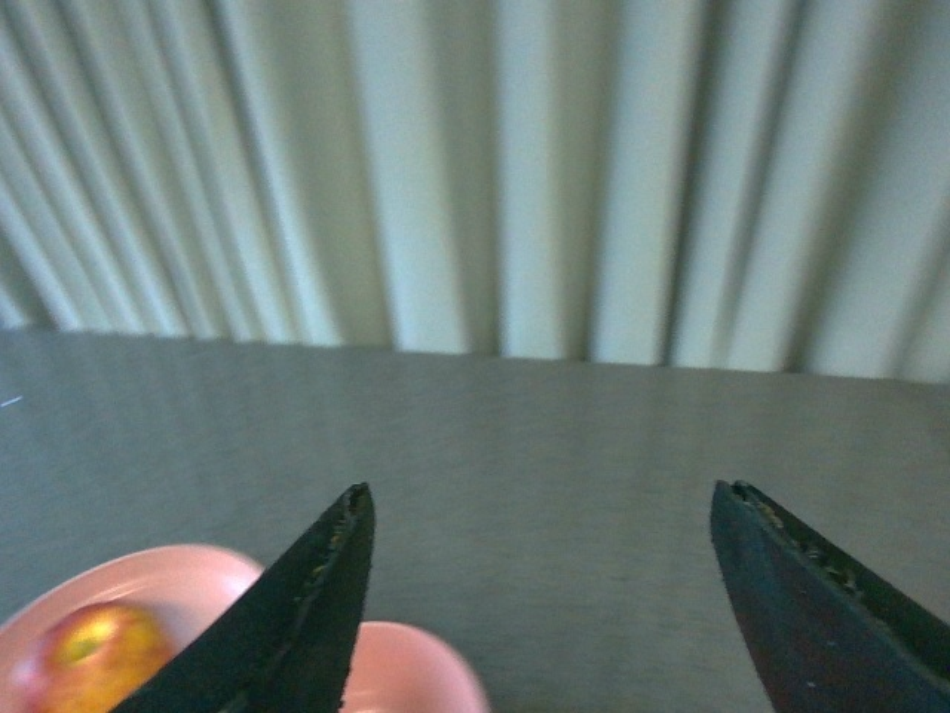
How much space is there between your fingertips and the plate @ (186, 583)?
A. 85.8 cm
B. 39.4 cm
B. 39.4 cm
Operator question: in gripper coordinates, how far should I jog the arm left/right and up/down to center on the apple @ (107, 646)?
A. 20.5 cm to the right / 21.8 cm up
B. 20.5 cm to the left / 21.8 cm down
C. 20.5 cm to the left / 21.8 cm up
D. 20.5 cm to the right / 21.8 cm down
B. 20.5 cm to the left / 21.8 cm down
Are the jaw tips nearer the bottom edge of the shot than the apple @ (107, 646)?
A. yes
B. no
B. no
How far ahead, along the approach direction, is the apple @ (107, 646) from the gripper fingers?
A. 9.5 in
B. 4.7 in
B. 4.7 in
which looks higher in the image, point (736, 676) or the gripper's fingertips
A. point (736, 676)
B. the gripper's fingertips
B. the gripper's fingertips
